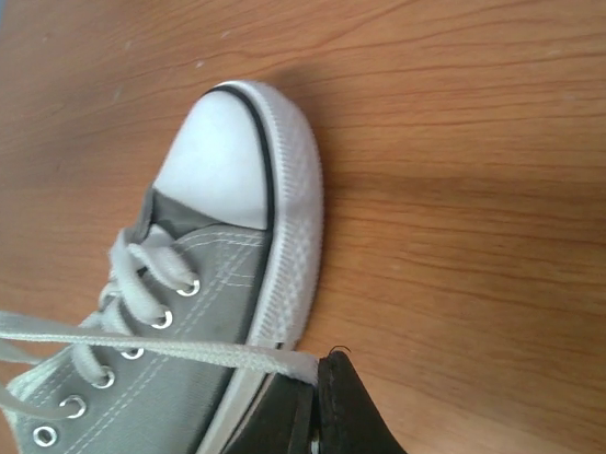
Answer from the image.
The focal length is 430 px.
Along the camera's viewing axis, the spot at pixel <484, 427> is 12.5 cm out.
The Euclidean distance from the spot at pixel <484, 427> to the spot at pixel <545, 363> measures 2.6 cm.
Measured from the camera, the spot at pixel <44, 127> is 41.0 cm away.
